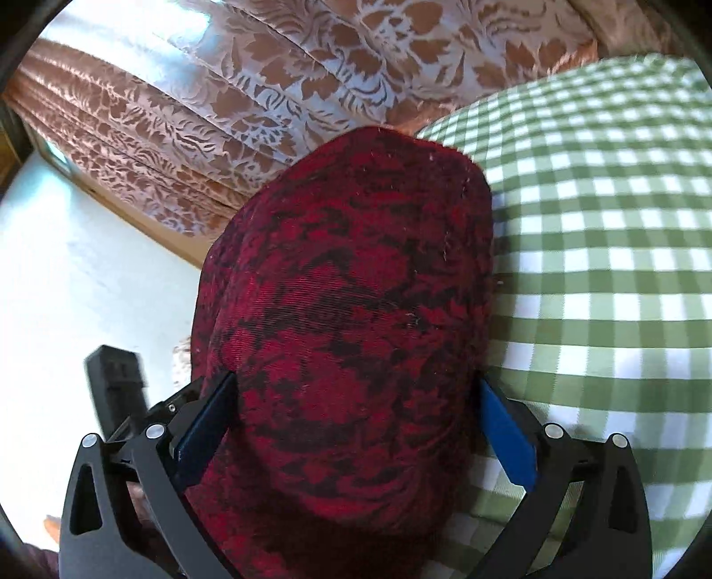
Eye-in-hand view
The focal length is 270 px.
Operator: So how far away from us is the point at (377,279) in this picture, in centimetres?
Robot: About 9.7 centimetres.
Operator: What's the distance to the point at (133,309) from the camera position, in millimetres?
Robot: About 1406 millimetres.
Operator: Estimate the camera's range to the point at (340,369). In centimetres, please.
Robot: About 8.8 centimetres.
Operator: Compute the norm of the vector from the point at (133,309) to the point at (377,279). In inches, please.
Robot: About 79.0 inches.
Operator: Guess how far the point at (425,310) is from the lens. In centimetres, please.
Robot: About 9.5 centimetres.
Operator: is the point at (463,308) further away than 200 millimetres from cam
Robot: No.
